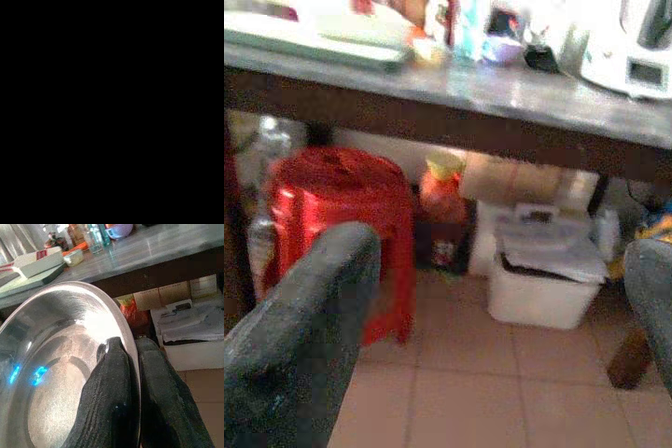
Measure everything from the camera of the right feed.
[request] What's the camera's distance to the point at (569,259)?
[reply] 104 cm.
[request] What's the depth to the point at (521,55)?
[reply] 107 cm.
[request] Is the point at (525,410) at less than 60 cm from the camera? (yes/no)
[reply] No.
